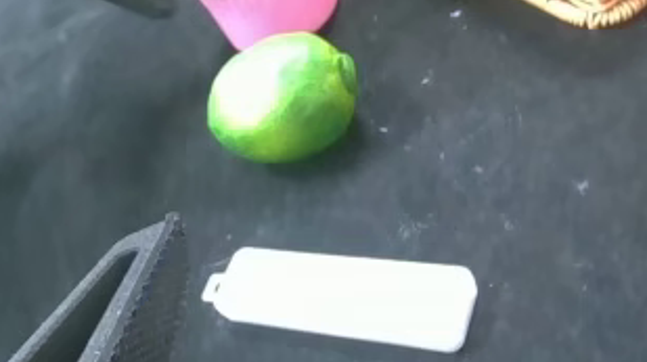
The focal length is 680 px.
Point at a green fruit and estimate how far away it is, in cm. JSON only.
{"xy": [283, 91], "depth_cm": 33.7}
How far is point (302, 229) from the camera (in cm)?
35.7
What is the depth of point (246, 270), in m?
0.341
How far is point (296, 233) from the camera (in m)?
0.357
